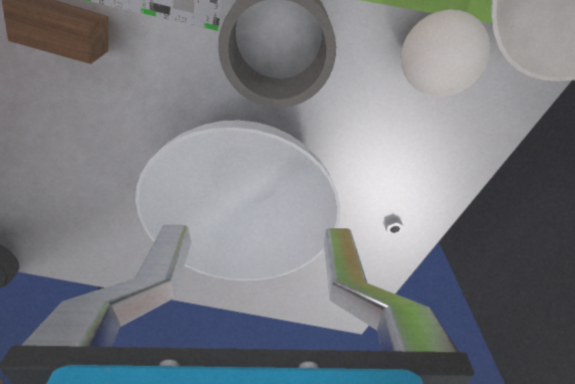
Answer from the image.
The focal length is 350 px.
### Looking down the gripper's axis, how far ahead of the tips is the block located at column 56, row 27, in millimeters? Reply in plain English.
Counting only the direction the gripper points, the block located at column 56, row 27 is ahead of the jaw tips by 190 mm.

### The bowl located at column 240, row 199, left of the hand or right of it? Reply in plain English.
Compared with the jaws, the bowl located at column 240, row 199 is off to the left.

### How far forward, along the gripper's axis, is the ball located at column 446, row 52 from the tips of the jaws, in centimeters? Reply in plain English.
Moving straight along its axis, the tool tip reaches the level of the ball located at column 446, row 52 after 16.6 cm.

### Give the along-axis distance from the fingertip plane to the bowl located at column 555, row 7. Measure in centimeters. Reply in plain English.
Counting only the direction the gripper points, the bowl located at column 555, row 7 is ahead of the jaw tips by 22.5 cm.

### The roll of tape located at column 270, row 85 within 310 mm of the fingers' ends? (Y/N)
Y

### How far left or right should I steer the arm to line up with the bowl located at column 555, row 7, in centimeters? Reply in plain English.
With respect to the gripper tips, the lateral displacement of the bowl located at column 555, row 7 is 23.5 cm to the right.

